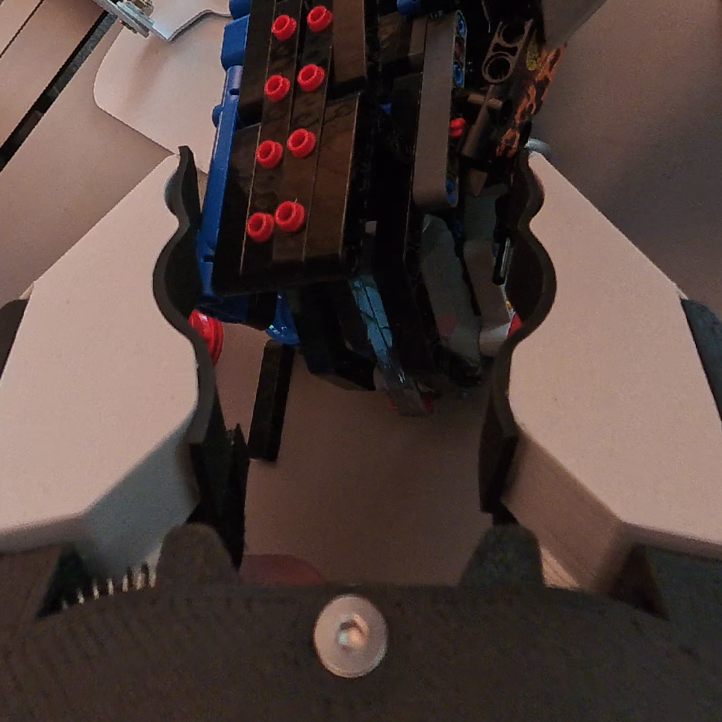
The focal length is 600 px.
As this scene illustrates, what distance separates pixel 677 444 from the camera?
0.240 ft

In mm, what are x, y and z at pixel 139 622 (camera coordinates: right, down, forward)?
(-19, 20, 56)

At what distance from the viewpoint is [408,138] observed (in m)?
0.127

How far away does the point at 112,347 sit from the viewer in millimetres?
83

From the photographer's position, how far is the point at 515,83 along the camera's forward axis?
12.0cm

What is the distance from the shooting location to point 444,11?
130 mm

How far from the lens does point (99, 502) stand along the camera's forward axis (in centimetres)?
6.8

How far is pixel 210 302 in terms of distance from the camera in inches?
5.00

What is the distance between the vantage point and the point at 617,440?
0.074m

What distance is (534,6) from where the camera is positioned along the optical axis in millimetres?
109

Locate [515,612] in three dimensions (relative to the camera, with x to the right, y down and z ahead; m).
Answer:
(0.013, 0.020, 0.057)

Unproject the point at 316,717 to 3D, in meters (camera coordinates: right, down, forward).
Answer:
(-0.003, 0.025, 0.052)
